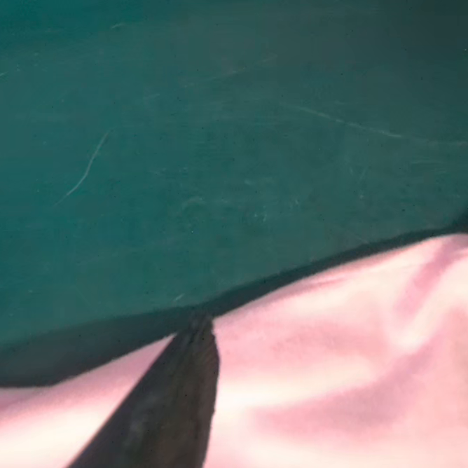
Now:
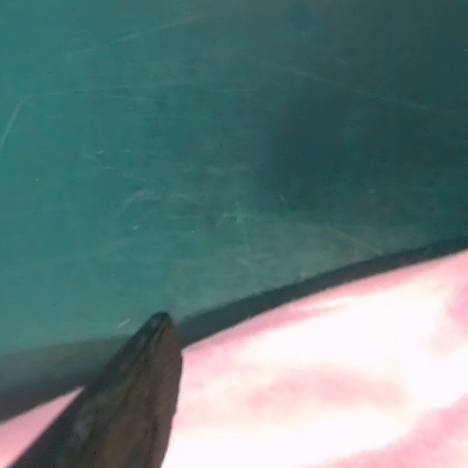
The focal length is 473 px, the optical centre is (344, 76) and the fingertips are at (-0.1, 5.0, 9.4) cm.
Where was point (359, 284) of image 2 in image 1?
[351, 264]
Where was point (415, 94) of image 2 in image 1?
[391, 127]
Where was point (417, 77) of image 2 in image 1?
[393, 115]
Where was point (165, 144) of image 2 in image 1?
[212, 163]
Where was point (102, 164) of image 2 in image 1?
[165, 178]
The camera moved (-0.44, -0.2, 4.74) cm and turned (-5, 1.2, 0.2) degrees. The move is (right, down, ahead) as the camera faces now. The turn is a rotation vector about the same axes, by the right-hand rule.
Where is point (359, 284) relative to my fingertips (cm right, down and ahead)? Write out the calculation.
Match in image 1: (351, 264)
Lens distortion: small
Without the rotation = (351, 264) rotated by (5, -1.2, -0.2) degrees = (342, 218)
Disparity in y = 218 - 284 = -66 px
Pixels from centre = 218 - 76 = 142 px
Depth = (focal length · move down - pixels from centre · move ahead) / disparity = (473 · (-0.2) - 142 · 4.74) / (-66) = (-94.6 - 673.08) / (-66) = -767.68 / (-66) = 11.6 cm
Right of the camera ≈ 0.4 cm
Down from the camera ≈ 4.8 cm
Offset = (right, down, depth) - fingertips = (0.4, 4.8, 11.6) - (-0.1, 5.0, 9.4) = (0.5, -0.2, 2.2) cm
Between the fingers? no
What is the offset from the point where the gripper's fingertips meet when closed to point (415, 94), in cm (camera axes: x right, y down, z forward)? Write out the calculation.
Match in image 1: (391, 127)
Lens distortion: small
Without the rotation = (391, 127) rotated by (5, -1.2, -0.2) degrees = (381, 85)
Disparity in x = 381 - 415 = -34 px
Pixels from centre = 381 - 344 = 37 px
Depth = (focal length · move right - pixels from centre · move ahead) / disparity = (473 · (-0.44) - 37 · 4.74) / (-34) = (-208.12 - 175.38) / (-34) = -383.5 / (-34) = 11.3 cm
Right of the camera = (x - centre x) · depth / focal length = (415 - 344) · 11.3 / 473 = 1.7 cm
Down from the camera = (y - centre y) · depth / focal length = (94 - 76) · 11.3 / 473 = 0.4 cm
Offset = (right, down, depth) - fingertips = (1.7, 0.4, 11.3) - (-0.1, 5.0, 9.4) = (1.8, -4.6, 1.9) cm
Between the fingers? no
